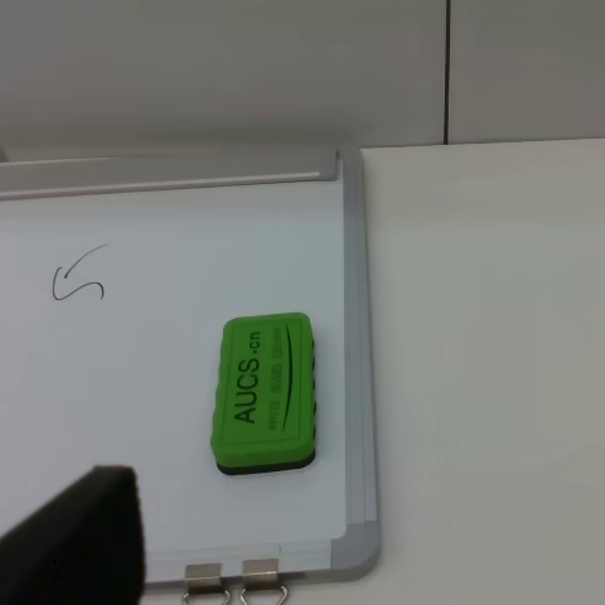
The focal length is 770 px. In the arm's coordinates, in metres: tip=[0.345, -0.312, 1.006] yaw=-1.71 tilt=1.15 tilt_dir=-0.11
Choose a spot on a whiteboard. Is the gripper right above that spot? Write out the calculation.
Whiteboard: at (102, 402)
Spot straight below the gripper: below the image
Gap right in the image ≈ -0.188 m
Gap up in the image ≈ 0.230 m
Image right, in the arm's axes = (cos(yaw), sin(yaw)) = (cos(-1.71), sin(-1.71)) = (-0.139, -0.990)
Image up, in the arm's axes = (-sin(yaw), cos(yaw)) = (0.990, -0.139)
Move = gap right * image right + gap up * image up = -0.188 * (-0.139, -0.990) + 0.230 * (0.990, -0.139) = (0.254, 0.154) m
Goal = tip + move = (0.345, -0.312) + (0.254, 0.154) = (0.599, -0.158) m
Distance to move = sqrt(0.254^2 + 0.154^2) = 0.297 m
Lined up (within 0.02 m)? 0.297 >= 0.02, so no
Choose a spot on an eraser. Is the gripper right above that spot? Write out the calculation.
Eraser: at (264, 392)
Spot straight below the gripper: below the image
Gap right in the image ≈ -0.080 m
Gap up in the image ≈ 0.213 m
Image right, in the arm's axes = (cos(yaw), sin(yaw)) = (cos(-1.71), sin(-1.71)) = (-0.139, -0.990)
Image up, in the arm's axes = (-sin(yaw), cos(yaw)) = (0.990, -0.139)
Move = gap right * image right + gap up * image up = -0.080 * (-0.139, -0.990) + 0.213 * (0.990, -0.139) = (0.222, 0.050) m
Goal = tip + move = (0.345, -0.312) + (0.222, 0.050) = (0.567, -0.262) m
Distance to move = sqrt(0.222^2 + 0.050^2) = 0.228 m
Lined up (within 0.02 m)? 0.228 >= 0.02, so no
